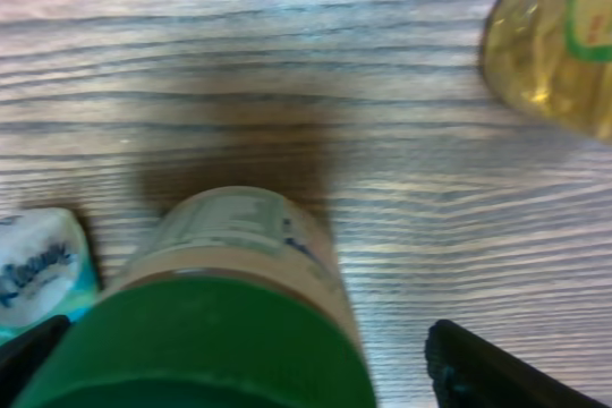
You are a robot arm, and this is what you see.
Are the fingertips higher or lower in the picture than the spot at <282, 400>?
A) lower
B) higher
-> B) higher
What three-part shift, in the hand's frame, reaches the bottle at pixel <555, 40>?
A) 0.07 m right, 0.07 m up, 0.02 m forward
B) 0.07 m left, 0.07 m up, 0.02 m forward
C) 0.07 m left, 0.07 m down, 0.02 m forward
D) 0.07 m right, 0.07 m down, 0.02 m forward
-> A) 0.07 m right, 0.07 m up, 0.02 m forward
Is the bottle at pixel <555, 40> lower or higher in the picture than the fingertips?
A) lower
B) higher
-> B) higher
